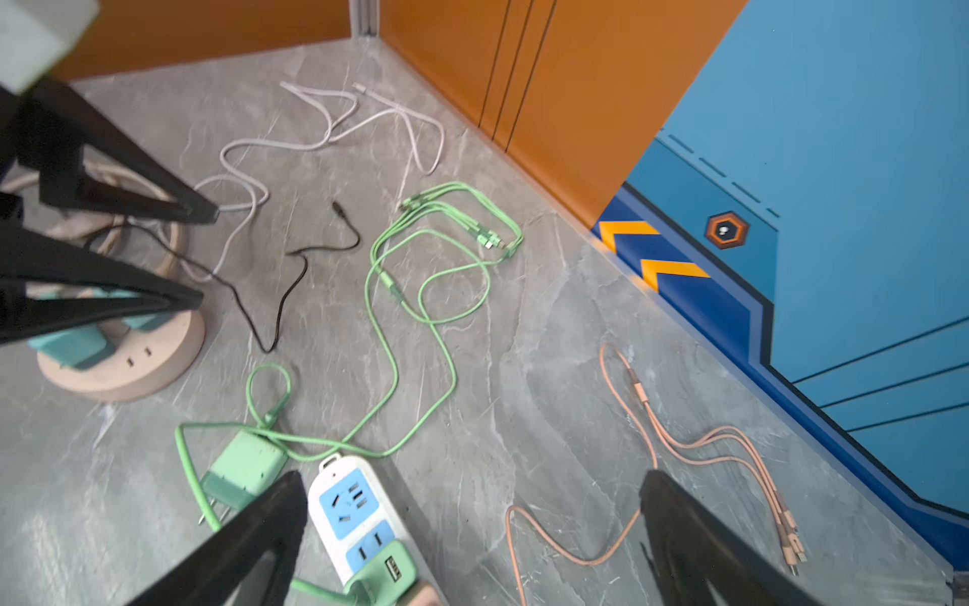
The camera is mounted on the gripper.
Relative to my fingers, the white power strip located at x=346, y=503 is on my left.
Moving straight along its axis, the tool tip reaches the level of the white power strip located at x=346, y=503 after 0.104 meters.
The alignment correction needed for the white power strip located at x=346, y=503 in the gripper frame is 0.100 meters to the left and 0.162 meters down.
